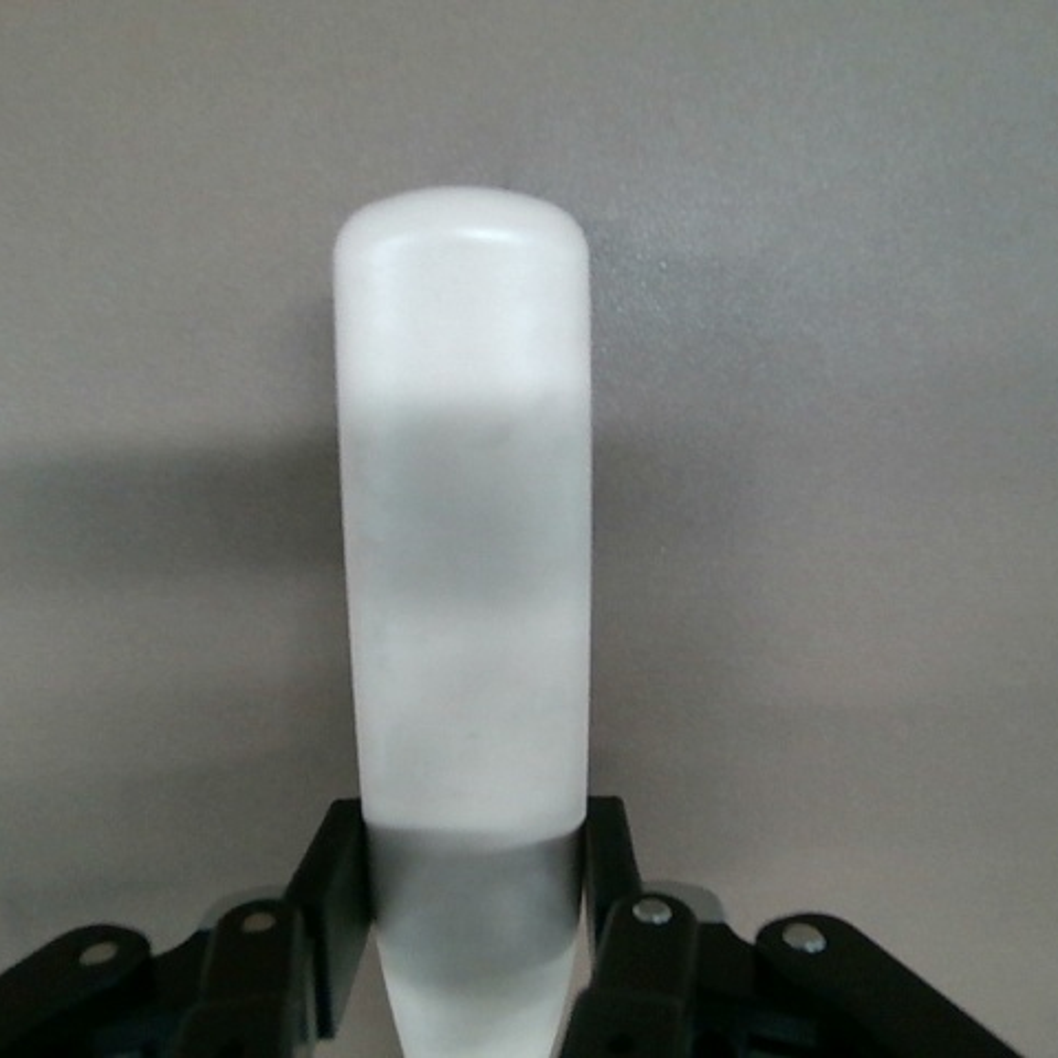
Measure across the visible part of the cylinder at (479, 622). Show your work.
True size ~ 3.6 cm
Opposite edges: (350, 625), (586, 620)
Apparent size = sqrt((586 - 350)**2 + (625 - 620)**2) = 236 px
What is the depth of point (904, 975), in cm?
10.1
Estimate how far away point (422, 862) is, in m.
0.133
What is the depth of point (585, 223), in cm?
16.8
